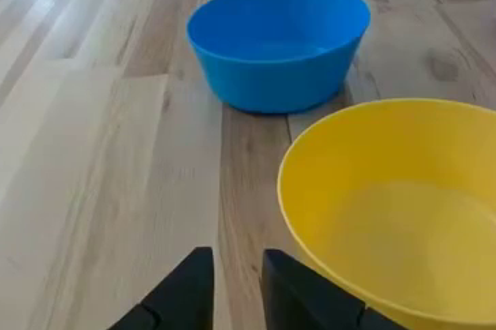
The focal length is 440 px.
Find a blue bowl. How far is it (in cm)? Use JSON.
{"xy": [273, 33], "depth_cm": 34.7}
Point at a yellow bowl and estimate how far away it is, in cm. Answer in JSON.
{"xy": [451, 214], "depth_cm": 21.4}
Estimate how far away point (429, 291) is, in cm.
18.9
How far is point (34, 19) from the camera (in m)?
0.468
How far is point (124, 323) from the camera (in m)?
0.069
